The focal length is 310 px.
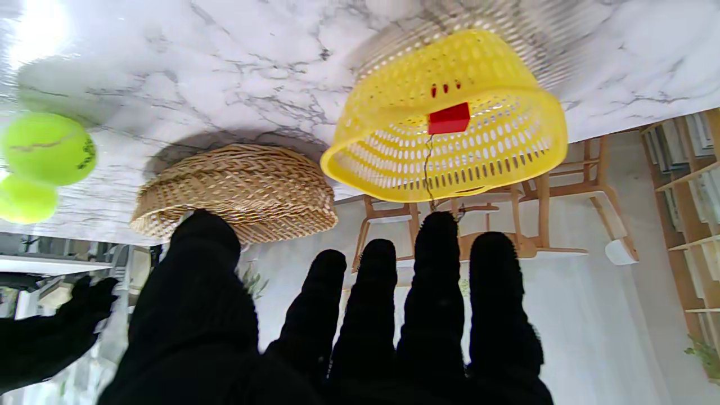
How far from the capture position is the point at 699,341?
1.668 feet

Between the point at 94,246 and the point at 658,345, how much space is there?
2549 millimetres

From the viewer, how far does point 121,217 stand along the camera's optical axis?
2.073 ft

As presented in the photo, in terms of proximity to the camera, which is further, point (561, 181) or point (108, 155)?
point (561, 181)

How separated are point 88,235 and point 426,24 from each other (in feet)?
3.118

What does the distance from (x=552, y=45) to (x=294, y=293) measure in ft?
2.626

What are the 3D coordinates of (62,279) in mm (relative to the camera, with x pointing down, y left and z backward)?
(465, 2123, -2206)

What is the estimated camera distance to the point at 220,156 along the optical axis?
0.328m

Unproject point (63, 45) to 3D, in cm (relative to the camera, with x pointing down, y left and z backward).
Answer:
(-11.2, 19.2, -19.9)

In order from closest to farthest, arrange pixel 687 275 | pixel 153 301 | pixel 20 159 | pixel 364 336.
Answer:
1. pixel 153 301
2. pixel 364 336
3. pixel 20 159
4. pixel 687 275

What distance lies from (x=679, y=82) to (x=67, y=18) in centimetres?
45.5

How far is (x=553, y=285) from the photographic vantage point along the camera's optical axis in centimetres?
59.5

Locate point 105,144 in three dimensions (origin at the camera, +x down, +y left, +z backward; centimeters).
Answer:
(-7.6, 26.9, -33.0)

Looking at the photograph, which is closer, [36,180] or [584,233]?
[36,180]

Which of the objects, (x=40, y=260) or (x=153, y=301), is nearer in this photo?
(x=153, y=301)

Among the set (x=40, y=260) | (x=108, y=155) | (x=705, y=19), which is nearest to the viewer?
(x=705, y=19)

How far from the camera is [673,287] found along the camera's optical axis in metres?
0.547

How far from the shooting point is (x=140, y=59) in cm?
21.5

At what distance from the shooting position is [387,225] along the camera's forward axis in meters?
0.793

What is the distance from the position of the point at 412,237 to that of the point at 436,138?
0.457 meters

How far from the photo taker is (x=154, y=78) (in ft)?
0.767

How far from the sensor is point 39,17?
17.8 cm

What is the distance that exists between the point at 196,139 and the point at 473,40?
0.915ft
